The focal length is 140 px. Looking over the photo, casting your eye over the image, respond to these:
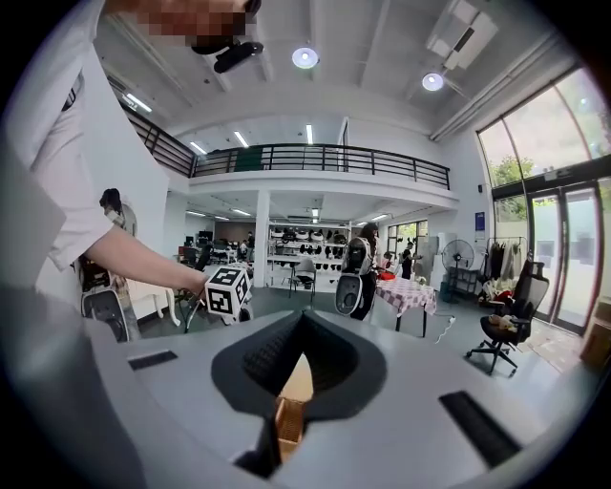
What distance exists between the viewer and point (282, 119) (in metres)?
4.17

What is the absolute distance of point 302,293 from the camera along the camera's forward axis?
3135 mm

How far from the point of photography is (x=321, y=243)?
3329mm

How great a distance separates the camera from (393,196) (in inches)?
118.73

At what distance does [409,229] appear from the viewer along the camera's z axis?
518.1 cm

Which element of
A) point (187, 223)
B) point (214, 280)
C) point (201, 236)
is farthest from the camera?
point (201, 236)

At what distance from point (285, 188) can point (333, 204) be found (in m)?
1.93

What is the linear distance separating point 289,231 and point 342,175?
71.34 inches

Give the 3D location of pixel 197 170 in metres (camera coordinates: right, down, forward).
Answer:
(-3.316, -2.170, 3.470)

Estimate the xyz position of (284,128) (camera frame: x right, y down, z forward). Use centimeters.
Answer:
(-86.5, -436.3, 464.5)

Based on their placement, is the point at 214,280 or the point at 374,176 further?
the point at 374,176

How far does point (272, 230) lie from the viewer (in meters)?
3.62

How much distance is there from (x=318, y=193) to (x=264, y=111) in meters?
3.19

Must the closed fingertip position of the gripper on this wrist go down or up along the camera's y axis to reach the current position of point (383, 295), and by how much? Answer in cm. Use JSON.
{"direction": "down", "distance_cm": 54.3}

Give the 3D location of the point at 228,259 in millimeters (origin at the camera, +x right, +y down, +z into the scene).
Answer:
(-3700, 824, 6314)

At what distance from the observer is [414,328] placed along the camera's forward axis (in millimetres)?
1638

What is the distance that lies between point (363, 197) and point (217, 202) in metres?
5.23

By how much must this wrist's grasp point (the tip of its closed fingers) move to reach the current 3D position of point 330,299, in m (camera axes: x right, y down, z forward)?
(0.514, 1.149, 2.755)

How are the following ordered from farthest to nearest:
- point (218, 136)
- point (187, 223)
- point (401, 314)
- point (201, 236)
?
point (201, 236) > point (187, 223) > point (218, 136) > point (401, 314)

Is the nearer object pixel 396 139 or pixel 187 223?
pixel 396 139

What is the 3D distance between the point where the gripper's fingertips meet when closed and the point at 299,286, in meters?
3.66

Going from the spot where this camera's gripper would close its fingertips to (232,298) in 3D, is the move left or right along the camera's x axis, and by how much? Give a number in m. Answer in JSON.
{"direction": "left", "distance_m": 0.136}

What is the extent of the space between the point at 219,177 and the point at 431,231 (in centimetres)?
652.4

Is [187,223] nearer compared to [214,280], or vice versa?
[214,280]

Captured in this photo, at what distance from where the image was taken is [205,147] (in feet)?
17.50

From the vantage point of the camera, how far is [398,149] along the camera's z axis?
3.20m

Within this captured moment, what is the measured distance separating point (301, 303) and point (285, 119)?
227.41 inches
